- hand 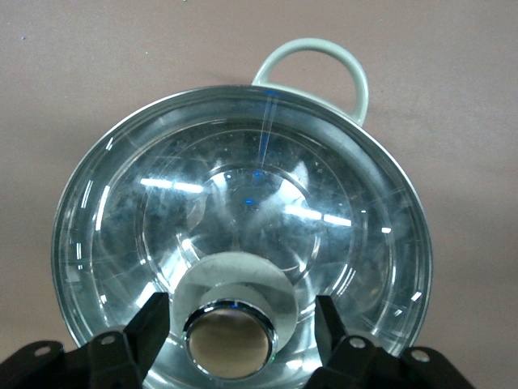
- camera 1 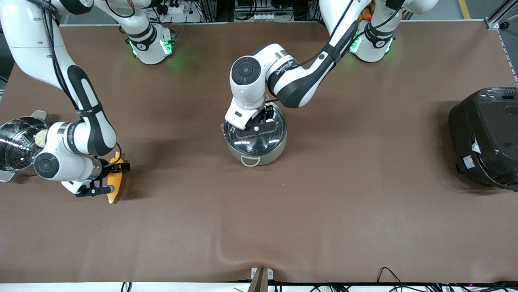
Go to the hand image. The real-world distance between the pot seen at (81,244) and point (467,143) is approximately 34.6 cm.
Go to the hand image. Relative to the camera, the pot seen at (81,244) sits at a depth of 20.2 cm.
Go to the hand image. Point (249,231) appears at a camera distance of 21.8 cm.
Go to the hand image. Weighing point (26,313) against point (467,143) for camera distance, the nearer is point (467,143).
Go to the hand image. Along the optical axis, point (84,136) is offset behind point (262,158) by 10.7 cm.
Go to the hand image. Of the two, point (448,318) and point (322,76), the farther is point (448,318).
